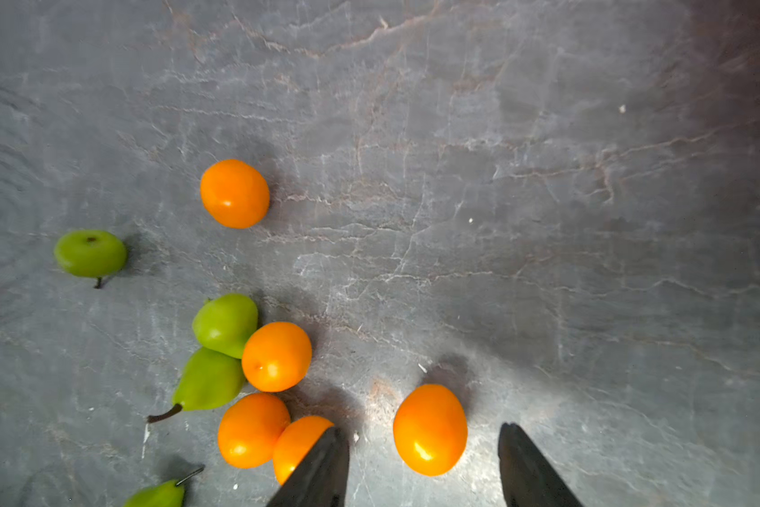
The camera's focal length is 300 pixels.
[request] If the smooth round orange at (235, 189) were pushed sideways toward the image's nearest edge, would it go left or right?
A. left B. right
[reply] A
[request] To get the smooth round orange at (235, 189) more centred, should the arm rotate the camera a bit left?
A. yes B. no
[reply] A
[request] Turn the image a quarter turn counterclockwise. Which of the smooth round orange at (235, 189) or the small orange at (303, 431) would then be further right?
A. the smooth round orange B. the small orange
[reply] B
